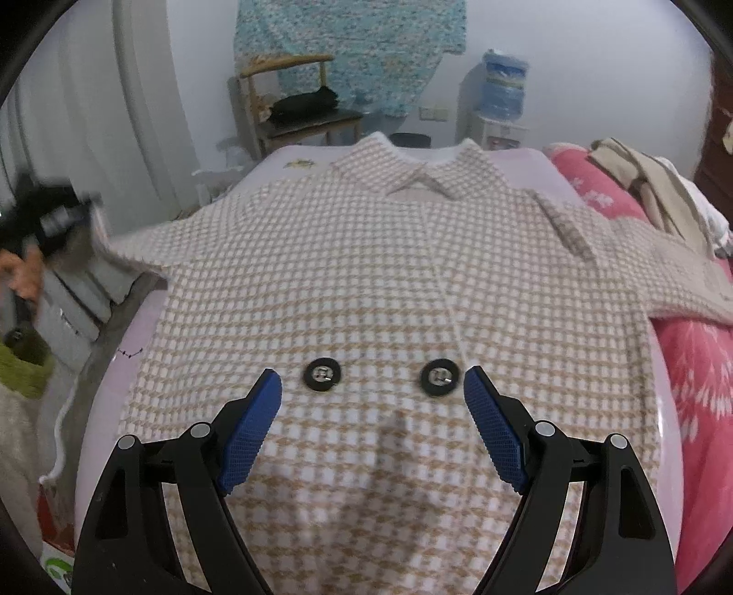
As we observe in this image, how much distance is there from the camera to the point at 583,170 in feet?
1.210

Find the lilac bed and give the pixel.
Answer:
[115,380]

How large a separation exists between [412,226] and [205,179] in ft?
4.212

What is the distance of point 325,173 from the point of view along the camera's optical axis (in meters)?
0.361

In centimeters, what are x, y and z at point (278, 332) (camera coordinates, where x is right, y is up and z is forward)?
(-7.3, -2.4, 20.7)

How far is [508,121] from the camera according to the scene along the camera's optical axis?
1.137 metres

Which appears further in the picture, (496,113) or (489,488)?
(496,113)

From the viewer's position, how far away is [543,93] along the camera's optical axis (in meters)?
1.014

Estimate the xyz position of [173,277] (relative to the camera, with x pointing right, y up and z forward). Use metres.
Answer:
(-0.210, 0.024, 0.242)

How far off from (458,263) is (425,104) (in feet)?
5.048

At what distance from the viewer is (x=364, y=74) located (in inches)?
46.98

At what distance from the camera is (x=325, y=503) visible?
0.112m

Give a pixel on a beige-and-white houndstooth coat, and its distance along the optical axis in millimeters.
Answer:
(367,275), 238 millimeters

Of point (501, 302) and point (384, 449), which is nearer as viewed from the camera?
point (384, 449)

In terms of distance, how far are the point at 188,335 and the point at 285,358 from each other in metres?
0.098

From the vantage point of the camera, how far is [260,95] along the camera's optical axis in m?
1.087

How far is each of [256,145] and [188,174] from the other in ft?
1.490

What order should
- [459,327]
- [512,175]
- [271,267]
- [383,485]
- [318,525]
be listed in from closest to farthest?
[318,525] < [383,485] < [459,327] < [271,267] < [512,175]

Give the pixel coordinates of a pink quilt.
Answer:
(687,366)

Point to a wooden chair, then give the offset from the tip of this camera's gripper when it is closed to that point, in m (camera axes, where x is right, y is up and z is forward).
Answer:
[311,121], offset (-0.242, 0.733, 0.788)

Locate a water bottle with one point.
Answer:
[502, 83]

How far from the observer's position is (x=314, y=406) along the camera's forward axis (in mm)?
158

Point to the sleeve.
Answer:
(133,252)
